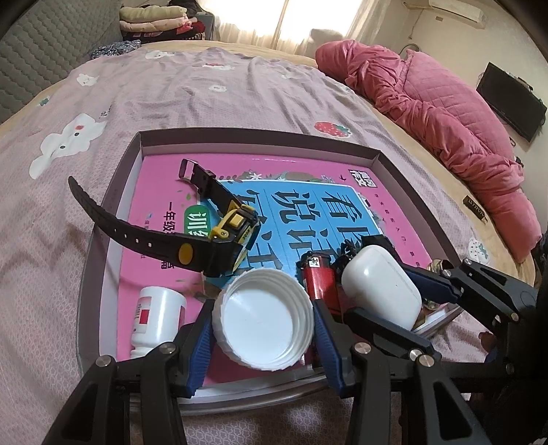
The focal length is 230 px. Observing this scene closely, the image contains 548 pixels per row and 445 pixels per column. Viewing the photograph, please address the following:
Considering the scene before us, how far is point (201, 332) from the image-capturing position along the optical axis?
82 mm

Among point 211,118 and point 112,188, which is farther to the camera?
point 211,118

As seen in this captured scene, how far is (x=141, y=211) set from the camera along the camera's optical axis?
0.156 m

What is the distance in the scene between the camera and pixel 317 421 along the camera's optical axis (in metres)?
0.097

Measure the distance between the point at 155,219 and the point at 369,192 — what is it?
23.1cm

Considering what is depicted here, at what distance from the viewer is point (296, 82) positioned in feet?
1.754

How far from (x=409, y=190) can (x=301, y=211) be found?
154 mm

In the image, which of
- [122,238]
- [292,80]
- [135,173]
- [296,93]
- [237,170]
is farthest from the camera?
[292,80]

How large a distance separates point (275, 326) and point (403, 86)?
986 mm

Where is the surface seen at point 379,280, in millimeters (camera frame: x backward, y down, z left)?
(-116, 32, -61)

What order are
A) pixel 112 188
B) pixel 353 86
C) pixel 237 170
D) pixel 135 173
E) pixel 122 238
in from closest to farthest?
1. pixel 122 238
2. pixel 112 188
3. pixel 135 173
4. pixel 237 170
5. pixel 353 86

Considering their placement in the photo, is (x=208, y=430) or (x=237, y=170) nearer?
(x=208, y=430)

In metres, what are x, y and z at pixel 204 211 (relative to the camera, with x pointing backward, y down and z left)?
(-0.172, -0.010, 0.055)

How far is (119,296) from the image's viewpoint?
0.108 metres

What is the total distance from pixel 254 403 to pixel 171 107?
0.384 m

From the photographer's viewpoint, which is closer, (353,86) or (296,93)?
(296,93)

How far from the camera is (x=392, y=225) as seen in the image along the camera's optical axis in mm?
223

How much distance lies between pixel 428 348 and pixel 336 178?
0.680 ft

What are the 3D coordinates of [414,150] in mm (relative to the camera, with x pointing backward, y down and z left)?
(-523, -213, -395)

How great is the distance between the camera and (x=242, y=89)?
0.396 metres

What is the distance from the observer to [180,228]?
156mm

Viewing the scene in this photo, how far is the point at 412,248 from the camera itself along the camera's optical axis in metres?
0.207

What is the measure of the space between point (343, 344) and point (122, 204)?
175mm
